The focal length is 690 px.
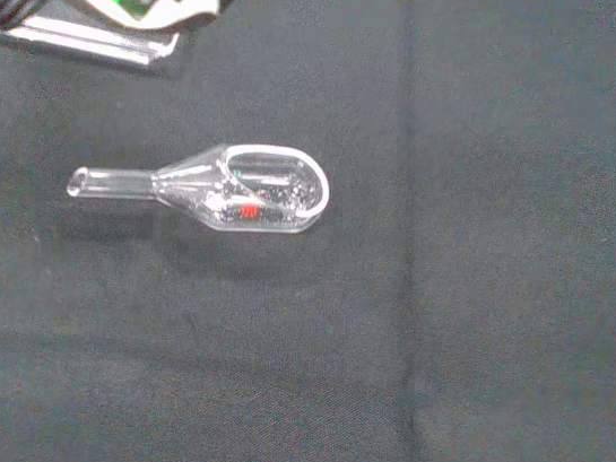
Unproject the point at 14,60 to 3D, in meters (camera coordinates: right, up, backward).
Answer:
(-0.140, 0.081, -0.328)

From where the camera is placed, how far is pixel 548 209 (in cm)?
33.4

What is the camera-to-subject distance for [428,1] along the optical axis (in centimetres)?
39.4

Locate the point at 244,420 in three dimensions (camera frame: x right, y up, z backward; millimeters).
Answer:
(-24, -71, -260)

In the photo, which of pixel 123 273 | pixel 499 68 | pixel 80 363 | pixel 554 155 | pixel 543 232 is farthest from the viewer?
pixel 499 68

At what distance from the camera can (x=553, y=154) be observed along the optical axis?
0.352 meters

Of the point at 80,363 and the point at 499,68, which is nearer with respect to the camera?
the point at 80,363

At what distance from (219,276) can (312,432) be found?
7.4 cm

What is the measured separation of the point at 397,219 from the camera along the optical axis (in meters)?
0.317

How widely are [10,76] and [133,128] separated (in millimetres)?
64

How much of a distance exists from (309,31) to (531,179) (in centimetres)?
13.8

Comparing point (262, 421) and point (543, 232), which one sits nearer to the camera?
point (262, 421)

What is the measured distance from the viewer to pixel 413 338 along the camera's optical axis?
0.289 m

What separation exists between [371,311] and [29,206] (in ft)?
0.494

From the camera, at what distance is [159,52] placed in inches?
13.50

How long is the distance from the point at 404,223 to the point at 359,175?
0.031 m

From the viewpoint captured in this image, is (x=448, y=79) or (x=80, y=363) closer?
(x=80, y=363)

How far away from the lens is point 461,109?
357 mm

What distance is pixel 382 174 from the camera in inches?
12.90

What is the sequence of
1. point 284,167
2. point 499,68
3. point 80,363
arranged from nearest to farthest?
point 80,363 < point 284,167 < point 499,68

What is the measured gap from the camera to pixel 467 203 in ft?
1.075

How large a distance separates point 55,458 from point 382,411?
0.121 metres

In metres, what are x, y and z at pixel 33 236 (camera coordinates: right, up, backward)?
(-0.113, -0.002, -0.284)
